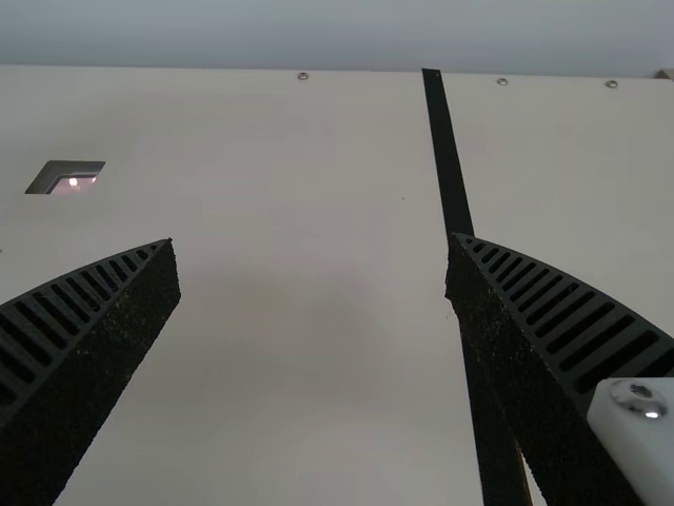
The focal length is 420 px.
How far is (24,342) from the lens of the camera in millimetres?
77

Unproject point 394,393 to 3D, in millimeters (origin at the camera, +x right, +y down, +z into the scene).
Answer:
(37, 93, 273)

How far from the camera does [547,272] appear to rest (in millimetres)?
93

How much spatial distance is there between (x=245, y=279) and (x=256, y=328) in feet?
0.152

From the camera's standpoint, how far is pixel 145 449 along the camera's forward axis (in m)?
0.253

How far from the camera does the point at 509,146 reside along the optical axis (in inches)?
16.98

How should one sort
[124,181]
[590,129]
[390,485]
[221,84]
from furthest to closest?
[221,84], [590,129], [124,181], [390,485]

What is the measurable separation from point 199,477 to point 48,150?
0.397 m

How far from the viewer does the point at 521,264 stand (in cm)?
9.7

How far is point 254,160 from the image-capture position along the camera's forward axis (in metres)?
0.429

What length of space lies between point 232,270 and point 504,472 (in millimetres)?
239

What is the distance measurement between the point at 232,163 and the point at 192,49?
11.00 inches

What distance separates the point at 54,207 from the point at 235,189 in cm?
17.4

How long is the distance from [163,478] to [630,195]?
1.466 feet

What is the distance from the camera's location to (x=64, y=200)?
1.305 ft

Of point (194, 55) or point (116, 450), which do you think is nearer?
point (116, 450)

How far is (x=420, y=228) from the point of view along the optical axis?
1.194 feet

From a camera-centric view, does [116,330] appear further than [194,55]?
No

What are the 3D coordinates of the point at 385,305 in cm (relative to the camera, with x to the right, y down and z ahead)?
(3.7, 4.0, 31.6)

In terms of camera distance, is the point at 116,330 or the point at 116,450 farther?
the point at 116,450

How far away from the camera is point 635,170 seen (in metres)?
0.408

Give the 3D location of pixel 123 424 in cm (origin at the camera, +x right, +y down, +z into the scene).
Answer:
(-13.7, 11.0, 26.3)

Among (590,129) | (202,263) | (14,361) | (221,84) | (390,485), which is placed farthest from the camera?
(221,84)
